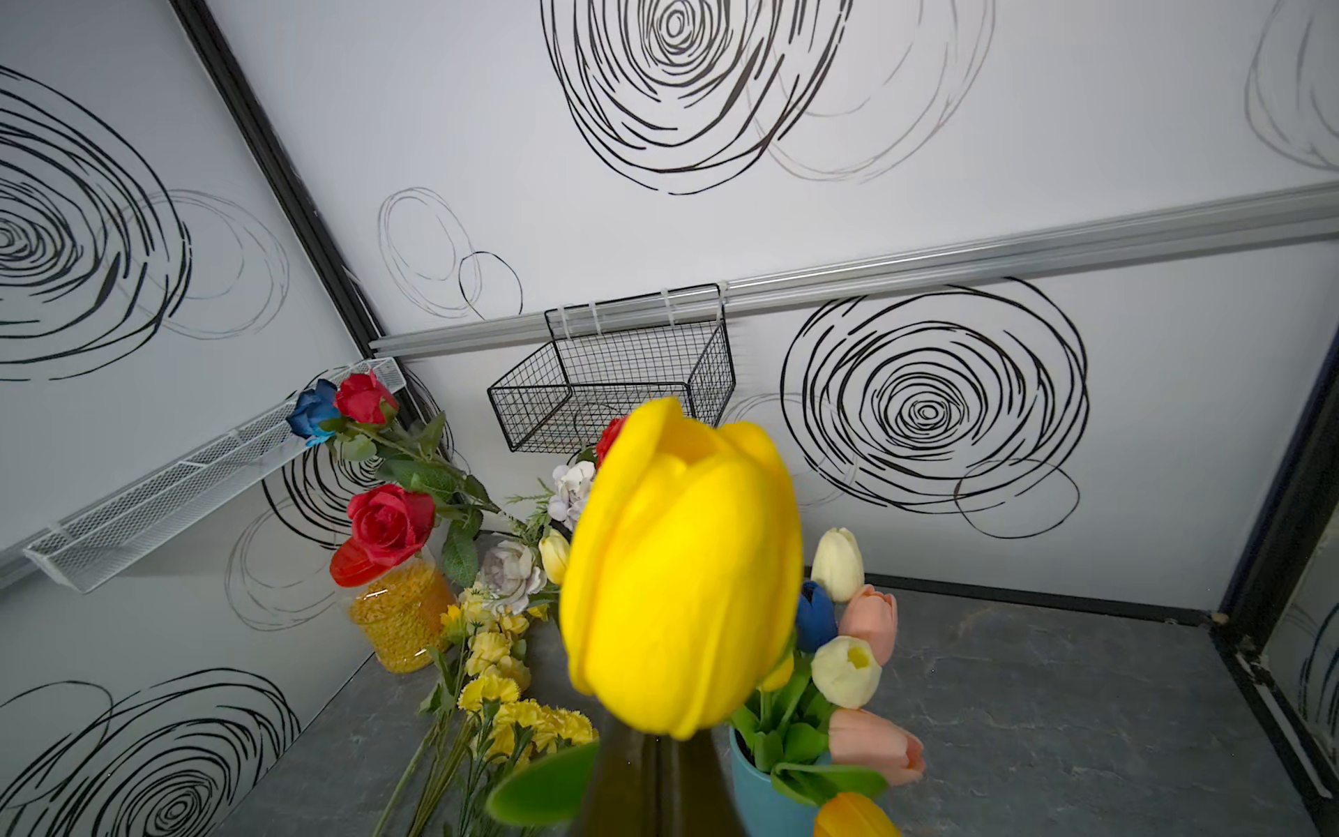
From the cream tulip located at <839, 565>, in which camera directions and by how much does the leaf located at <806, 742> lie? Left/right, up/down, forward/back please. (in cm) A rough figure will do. Left by 3 cm / down by 10 cm / back by 2 cm
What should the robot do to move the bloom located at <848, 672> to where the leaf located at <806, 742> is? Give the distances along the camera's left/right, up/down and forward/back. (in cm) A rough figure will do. Left by 1 cm / down by 6 cm / forward by 3 cm
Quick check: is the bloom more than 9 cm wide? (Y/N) N
